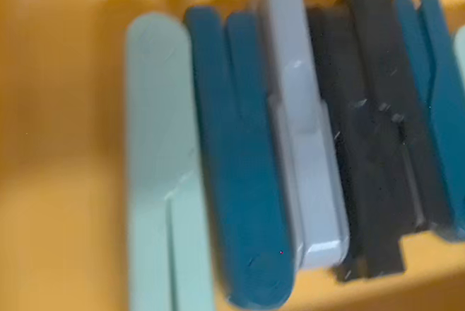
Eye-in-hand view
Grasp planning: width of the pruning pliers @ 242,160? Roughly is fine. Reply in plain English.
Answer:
Edge to edge, the pruning pliers @ 242,160 spans 3cm.
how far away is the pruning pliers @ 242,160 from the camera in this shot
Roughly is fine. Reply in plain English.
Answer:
The pruning pliers @ 242,160 sits 22cm from the camera.
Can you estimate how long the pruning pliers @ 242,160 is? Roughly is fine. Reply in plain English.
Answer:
The estimate for the length of the pruning pliers @ 242,160 is 13cm.
